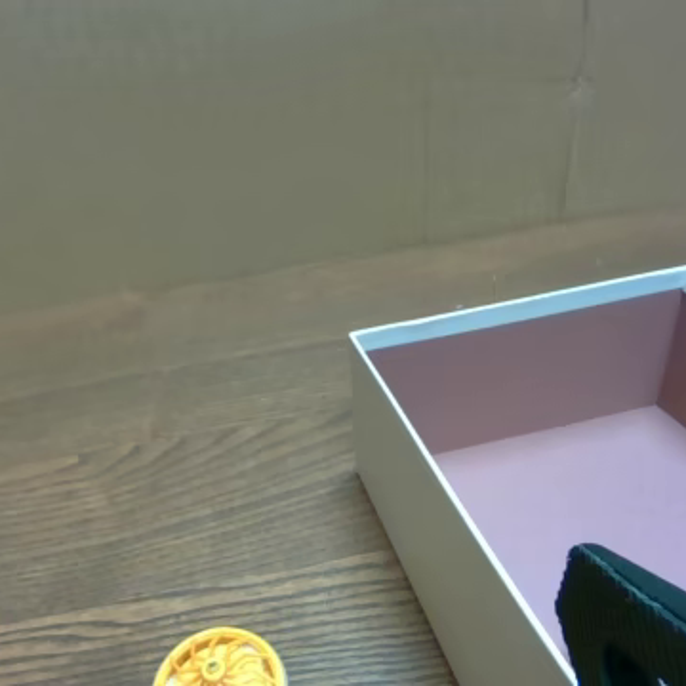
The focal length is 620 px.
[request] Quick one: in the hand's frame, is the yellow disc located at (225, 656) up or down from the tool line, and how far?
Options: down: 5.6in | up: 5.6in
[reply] down: 5.6in
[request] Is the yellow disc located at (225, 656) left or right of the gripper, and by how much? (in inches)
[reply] left: 0.5in
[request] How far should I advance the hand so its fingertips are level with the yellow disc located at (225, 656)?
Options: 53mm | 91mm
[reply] 91mm
